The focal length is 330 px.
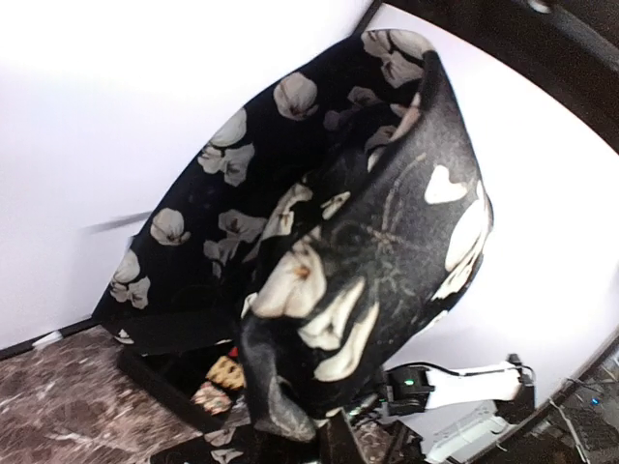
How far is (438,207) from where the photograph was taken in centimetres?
7.3

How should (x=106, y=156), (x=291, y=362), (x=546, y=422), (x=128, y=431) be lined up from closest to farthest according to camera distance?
(x=291, y=362) < (x=106, y=156) < (x=128, y=431) < (x=546, y=422)

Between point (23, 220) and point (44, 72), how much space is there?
0.718ft

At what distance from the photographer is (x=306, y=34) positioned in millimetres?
632

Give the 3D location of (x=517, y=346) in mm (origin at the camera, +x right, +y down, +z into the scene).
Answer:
(598, 312, 744)

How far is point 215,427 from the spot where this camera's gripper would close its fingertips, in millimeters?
568

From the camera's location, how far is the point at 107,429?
17.91 inches

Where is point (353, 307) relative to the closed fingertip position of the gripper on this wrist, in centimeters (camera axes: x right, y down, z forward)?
(0.9, -3.8, -2.3)

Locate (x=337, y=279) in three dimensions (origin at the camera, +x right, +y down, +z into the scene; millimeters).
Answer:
(8, 10, 69)

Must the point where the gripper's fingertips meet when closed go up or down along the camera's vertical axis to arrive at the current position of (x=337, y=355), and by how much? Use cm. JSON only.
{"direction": "up", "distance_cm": 2.7}

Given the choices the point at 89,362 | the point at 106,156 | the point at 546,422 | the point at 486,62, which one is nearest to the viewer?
the point at 106,156

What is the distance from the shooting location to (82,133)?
377mm

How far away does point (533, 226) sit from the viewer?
0.686 metres

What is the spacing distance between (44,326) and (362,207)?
0.717 meters

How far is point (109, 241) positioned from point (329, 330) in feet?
2.019

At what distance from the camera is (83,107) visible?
35.3 cm

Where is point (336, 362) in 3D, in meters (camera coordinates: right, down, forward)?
(0.008, 0.028, 0.069)

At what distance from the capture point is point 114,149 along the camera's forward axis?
0.443 m

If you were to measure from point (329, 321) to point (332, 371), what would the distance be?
0.039 ft

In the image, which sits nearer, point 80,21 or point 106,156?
point 80,21

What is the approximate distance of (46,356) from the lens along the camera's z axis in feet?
1.601

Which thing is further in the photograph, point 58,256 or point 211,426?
point 211,426

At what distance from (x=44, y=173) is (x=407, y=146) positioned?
1.572 ft

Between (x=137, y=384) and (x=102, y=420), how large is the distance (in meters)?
0.114

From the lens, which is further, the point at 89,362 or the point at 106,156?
the point at 89,362

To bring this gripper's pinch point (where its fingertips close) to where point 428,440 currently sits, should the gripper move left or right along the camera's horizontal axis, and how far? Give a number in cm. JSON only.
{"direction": "right", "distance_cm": 28.2}

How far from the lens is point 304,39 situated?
638mm
